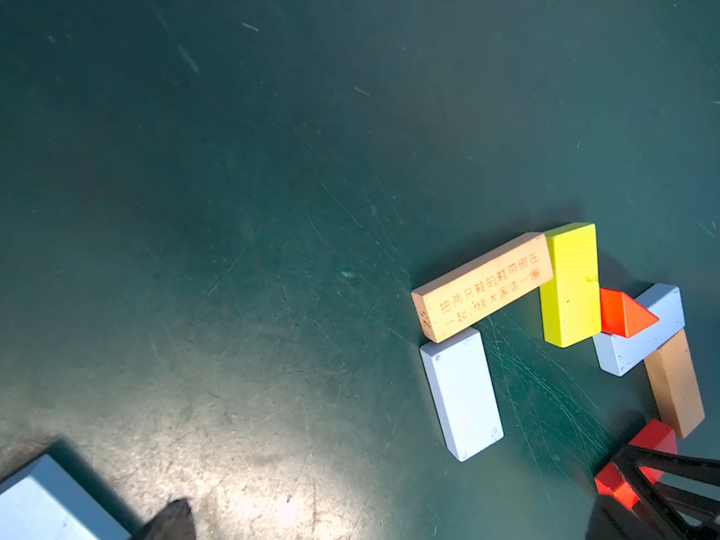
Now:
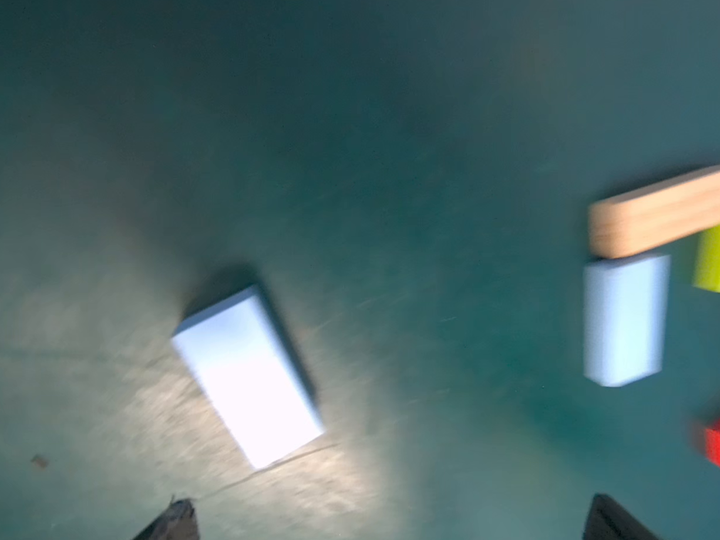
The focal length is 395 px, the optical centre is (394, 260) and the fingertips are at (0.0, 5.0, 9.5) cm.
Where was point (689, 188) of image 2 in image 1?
[496, 264]
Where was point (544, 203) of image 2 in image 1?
[360, 301]
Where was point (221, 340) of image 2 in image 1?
[10, 519]
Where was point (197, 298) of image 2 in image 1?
out of view
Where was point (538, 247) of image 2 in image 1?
[364, 342]
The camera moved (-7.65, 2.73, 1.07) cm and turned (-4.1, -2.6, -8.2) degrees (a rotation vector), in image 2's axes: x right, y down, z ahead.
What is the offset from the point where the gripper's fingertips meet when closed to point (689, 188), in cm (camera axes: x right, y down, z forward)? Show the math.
Same point in image 1: (496, 264)
Lens distortion: small
Corrected for the turn = (496, 264) rotated by (4.1, 2.6, 8.2) degrees = (516, 252)
Disparity in x = 516 - 689 = -173 px
Pixels from centre = 516 - 394 = 122 px
Depth = (focal length * move right - pixels from centre * move ahead) / disparity = (395 * (-7.65) - 122 * 1.07) / (-173) = (-3021.75 - 130.54) / (-173) = -3152.29 / (-173) = 18.2 cm
Right of the camera ~ 13.6 cm
Down from the camera ~ -3.1 cm
From the fingertips = (right, down, depth) - fingertips = (13.6, -3.1, 18.2) - (0.0, 5.0, 9.5) = (13.6, -8.1, 8.7) cm
Is that point where the fingertips would close? no
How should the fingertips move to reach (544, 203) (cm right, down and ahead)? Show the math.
Same point in image 1: (360, 301)
Lens distortion: small
Corrected for the turn = (360, 301) rotated by (4.1, 2.6, 8.2) degrees = (375, 269)
Disparity in x = 375 - 544 = -169 px
Pixels from centre = 375 - 394 = -19 px
Depth = (focal length * move right - pixels from centre * move ahead) / disparity = (395 * (-7.65) - (-19) * 1.07) / (-169) = (-3021.75 - (-20.33)) / (-169) = -3001.42 / (-169) = 17.8 cm
Right of the camera ~ 6.8 cm
Down from the camera ~ -2.4 cm
From the fingertips = (right, down, depth) - fingertips = (6.8, -2.4, 17.8) - (0.0, 5.0, 9.5) = (6.8, -7.4, 8.3) cm
Is that point where the fingertips would close? no
